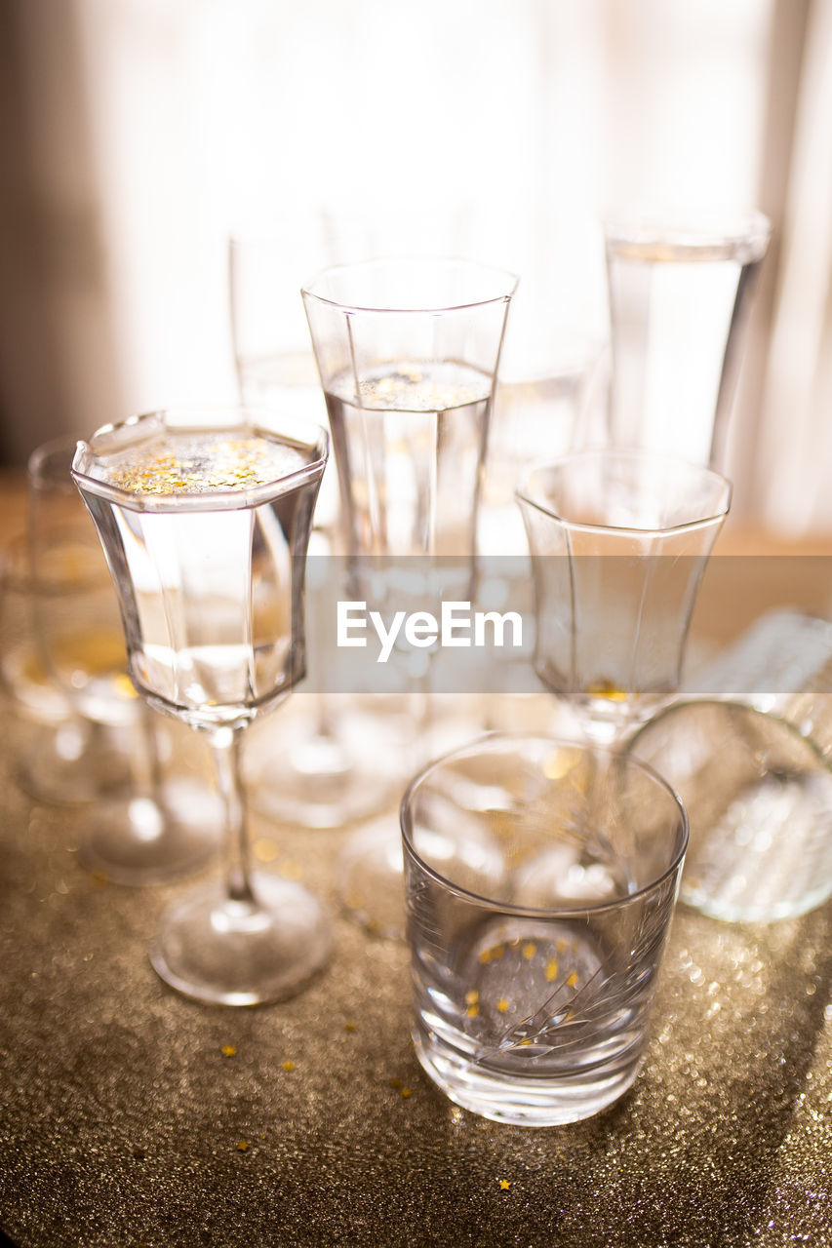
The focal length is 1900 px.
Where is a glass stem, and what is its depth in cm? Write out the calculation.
Position in the image: (232, 812)
Edges: (223, 727), (243, 900)
Size in pixels = √((243 − 223)² + (900 − 727)²) = 174 px
Actual size ≈ 5.0 cm
Depth = focal length × actual size / size in pixels = 1900 × 5.0 / 174 = 54.6 cm
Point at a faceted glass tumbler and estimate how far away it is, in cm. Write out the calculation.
Position in the image: (536, 921)
Edges: (525, 1123), (547, 738)
Size in pixels = √((547 − 525)² + (1123 − 738)²) = 386 px
Actual size ≈ 9.8 cm
Depth = focal length × actual size / size in pixels = 1900 × 9.8 / 386 = 48.2 cm
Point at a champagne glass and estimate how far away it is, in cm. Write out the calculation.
Position in the image: (403, 452)
Edges: (373, 926), (417, 257)
Size in pixels = √((417 − 373)² + (926 − 257)²) = 670 px
Actual size ≈ 18.3 cm
Depth = focal length × actual size / size in pixels = 1900 × 18.3 / 670 = 51.9 cm
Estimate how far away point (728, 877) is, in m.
0.561
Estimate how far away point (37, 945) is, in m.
0.539
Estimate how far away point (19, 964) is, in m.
0.532
